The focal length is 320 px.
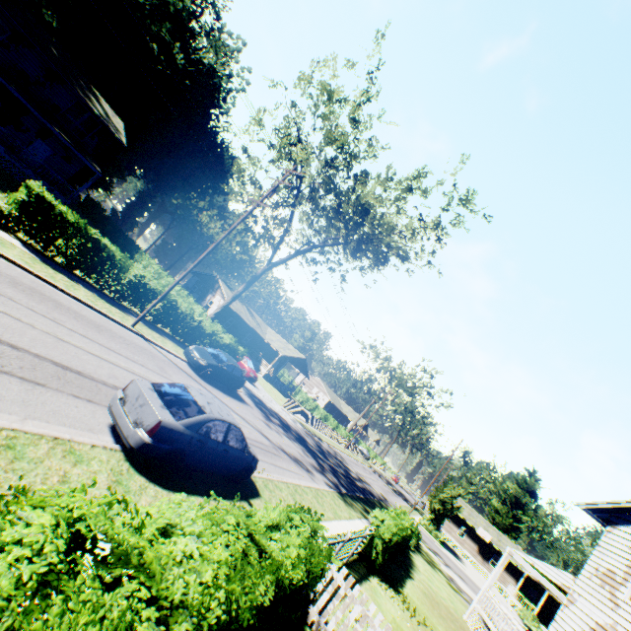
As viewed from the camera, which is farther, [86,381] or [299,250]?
[299,250]

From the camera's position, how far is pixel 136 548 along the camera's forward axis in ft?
8.58

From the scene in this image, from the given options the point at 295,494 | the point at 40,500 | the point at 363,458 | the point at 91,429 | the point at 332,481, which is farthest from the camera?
the point at 363,458

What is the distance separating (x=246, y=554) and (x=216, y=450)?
12.5 ft

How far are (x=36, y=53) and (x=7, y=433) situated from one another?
32.9m

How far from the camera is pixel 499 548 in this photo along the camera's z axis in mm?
45312

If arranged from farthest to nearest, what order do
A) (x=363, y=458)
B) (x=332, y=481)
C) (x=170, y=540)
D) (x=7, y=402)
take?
1. (x=363, y=458)
2. (x=332, y=481)
3. (x=7, y=402)
4. (x=170, y=540)

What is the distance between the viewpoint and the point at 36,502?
7.04 ft

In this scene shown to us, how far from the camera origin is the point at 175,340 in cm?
2047

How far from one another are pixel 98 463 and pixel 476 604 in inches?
818

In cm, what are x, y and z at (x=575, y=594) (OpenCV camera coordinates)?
(1045, 1120, 1269)

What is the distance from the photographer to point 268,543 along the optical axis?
4.38 m

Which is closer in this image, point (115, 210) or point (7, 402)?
point (7, 402)

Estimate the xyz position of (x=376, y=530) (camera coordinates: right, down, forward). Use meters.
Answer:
(2.37, 8.42, 12.33)

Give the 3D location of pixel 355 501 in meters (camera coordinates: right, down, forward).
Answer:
(2.62, 12.20, 20.70)

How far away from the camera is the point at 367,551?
1208 cm

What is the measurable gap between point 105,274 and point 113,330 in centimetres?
492

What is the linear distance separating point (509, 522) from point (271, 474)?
63.8 meters

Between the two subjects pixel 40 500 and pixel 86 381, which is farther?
pixel 86 381

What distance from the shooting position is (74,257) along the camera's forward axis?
1508 centimetres

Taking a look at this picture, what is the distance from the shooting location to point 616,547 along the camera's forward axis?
12562 mm

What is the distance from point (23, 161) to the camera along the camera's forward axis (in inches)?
1015

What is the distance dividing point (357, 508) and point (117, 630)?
20291 millimetres
